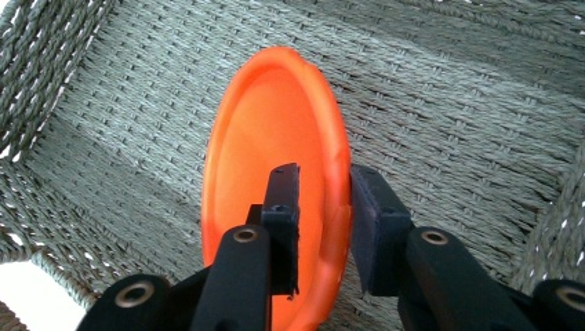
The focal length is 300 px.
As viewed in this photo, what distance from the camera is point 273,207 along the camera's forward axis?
0.076 meters

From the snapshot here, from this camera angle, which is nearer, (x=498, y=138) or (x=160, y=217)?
(x=498, y=138)

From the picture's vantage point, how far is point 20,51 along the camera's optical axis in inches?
9.38

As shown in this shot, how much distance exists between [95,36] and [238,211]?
0.745 feet

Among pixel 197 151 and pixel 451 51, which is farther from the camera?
pixel 197 151

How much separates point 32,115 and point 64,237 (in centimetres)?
13.4

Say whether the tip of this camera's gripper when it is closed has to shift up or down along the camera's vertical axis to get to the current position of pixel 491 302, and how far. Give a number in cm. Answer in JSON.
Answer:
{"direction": "down", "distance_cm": 1.7}

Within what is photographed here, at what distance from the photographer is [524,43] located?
178 millimetres

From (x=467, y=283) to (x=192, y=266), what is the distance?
0.201 meters

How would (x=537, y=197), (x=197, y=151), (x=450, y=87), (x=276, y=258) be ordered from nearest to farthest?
(x=276, y=258), (x=537, y=197), (x=450, y=87), (x=197, y=151)

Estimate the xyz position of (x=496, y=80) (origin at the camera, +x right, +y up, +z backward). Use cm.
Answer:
(12.4, 5.2, -18.1)

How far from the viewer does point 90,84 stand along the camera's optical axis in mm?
276

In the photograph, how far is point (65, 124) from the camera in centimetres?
27.6

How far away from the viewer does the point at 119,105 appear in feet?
0.862

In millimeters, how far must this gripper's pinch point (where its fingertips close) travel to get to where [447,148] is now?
112

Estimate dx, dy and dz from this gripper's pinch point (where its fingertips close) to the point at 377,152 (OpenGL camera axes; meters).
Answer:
(0.046, 0.015, -0.081)

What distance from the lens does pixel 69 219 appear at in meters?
0.232

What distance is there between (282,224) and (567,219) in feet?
0.490

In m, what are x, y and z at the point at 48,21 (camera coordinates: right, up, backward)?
(-0.199, 0.118, -0.244)

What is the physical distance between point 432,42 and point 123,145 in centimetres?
25.1

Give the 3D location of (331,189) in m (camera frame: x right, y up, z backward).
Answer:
(0.013, -0.008, -0.095)

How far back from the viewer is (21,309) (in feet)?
0.865

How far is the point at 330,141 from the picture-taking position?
101 mm

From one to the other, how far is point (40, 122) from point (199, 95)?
0.162 metres

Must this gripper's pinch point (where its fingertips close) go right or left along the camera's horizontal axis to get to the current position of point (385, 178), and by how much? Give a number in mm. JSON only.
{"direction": "right", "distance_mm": 51}

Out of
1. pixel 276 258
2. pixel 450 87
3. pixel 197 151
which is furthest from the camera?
pixel 197 151

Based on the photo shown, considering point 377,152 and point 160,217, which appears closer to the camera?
point 377,152
